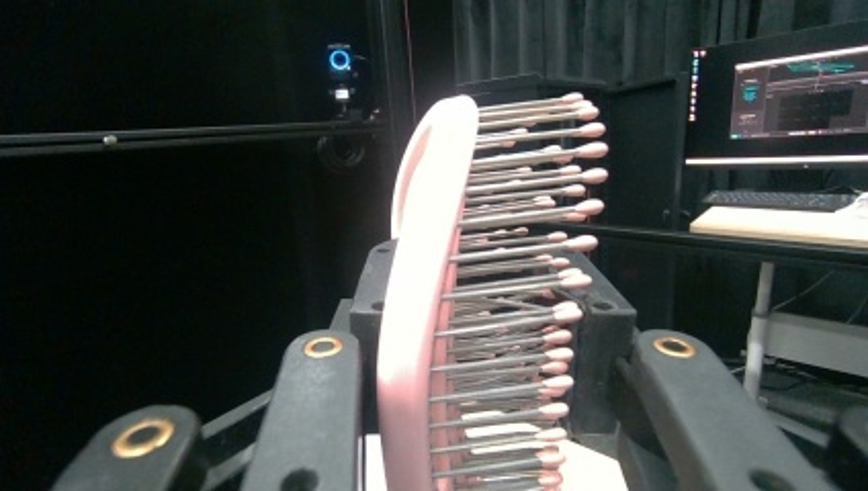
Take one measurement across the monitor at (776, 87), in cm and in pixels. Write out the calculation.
Real span ≈ 34.2 cm
Edge pixels: (776, 37), (776, 164)
Span in pixels = 164 - 37 = 127 px
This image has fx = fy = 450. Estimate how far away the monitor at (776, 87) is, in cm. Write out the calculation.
Distance = focal length × real span / span in pixels = 450 × 34.2 / 127 = 121.2 cm
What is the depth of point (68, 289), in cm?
94.0
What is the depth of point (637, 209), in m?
1.60
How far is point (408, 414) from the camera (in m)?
0.07
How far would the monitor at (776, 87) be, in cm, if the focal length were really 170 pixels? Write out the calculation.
Distance = focal length × real span / span in pixels = 170 × 34.2 / 127 = 45.8 cm
